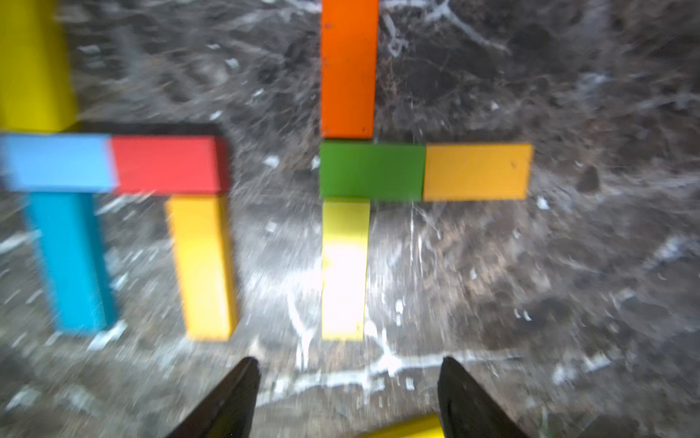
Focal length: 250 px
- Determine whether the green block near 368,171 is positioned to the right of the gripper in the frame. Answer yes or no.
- yes
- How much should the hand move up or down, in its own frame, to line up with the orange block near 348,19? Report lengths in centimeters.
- up: 11.9 cm
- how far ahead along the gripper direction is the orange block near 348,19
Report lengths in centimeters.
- 9.2 cm
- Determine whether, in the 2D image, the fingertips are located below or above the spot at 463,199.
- below
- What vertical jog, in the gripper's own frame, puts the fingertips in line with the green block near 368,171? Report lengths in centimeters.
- up: 4.9 cm
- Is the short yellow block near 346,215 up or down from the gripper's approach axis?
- up
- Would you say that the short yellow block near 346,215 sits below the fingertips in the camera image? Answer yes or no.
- no
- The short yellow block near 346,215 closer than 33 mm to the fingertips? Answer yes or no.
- no
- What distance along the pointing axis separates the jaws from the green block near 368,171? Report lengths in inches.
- 3.1 in
